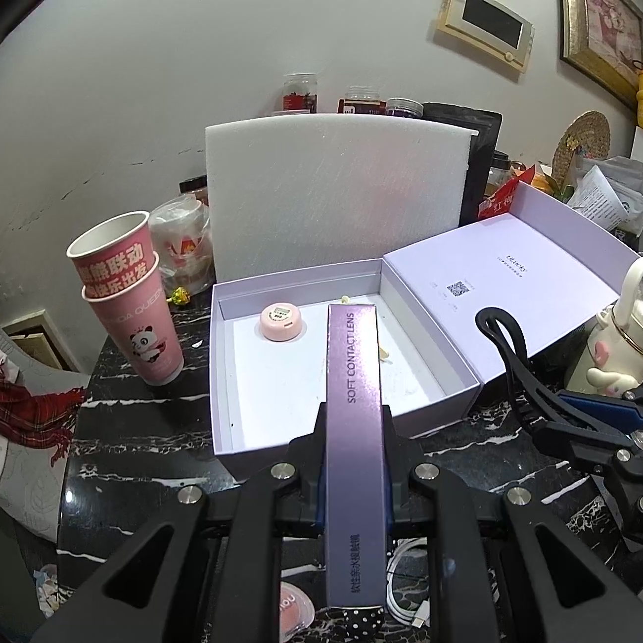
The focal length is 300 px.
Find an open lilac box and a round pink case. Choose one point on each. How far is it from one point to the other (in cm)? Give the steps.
Open lilac box: at (234, 396), depth ≈ 28.6 cm
Round pink case: at (281, 323), depth ≈ 33.7 cm
Gap across the image ≈ 8.5 cm
Depth gap = 33.7 - 28.6 = 5.1 cm
Straight-line distance = √(gap across the image² + depth gap²) = √(8.5² + 5.1²) = 9.9 cm
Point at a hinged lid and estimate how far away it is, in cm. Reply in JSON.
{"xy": [496, 287], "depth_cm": 30.4}
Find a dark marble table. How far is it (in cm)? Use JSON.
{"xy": [120, 445], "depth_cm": 23.0}
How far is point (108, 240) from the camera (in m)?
0.220
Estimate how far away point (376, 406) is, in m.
0.080
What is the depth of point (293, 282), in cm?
37.0
